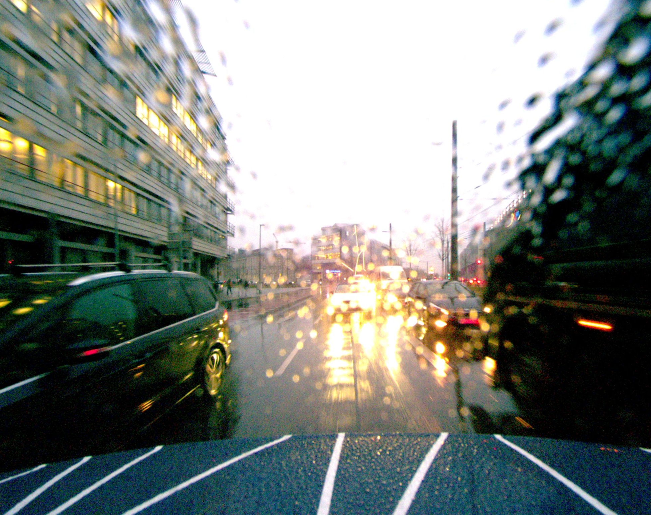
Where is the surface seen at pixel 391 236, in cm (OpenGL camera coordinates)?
(995, 305, -4519)

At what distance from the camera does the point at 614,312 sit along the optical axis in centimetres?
200

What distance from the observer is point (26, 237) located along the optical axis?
14294 millimetres

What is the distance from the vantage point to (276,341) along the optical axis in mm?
8410

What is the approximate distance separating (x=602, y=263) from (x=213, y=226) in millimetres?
37500

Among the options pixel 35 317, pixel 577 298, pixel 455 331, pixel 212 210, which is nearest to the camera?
pixel 577 298

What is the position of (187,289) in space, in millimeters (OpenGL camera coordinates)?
(-1856, -446, -4223)

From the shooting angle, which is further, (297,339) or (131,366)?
(297,339)

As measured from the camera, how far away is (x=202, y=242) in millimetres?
32424

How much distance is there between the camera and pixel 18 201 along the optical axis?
42.5 ft

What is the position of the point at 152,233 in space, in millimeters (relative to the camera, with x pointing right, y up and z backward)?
(-12226, 1647, -22623)

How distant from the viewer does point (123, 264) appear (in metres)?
21.0

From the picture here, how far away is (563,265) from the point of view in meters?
2.51

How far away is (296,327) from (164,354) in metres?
7.84

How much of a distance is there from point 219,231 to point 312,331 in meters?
31.2

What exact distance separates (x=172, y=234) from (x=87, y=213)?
4698 mm

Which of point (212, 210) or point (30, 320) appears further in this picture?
point (212, 210)

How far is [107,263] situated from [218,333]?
756 inches

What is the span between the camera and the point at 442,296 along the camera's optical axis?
9801mm

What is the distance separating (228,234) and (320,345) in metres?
41.3

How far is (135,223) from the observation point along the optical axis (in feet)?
67.5

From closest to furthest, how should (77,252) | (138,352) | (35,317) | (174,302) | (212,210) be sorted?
(35,317) < (138,352) < (174,302) < (77,252) < (212,210)

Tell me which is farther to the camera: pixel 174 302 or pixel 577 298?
pixel 174 302
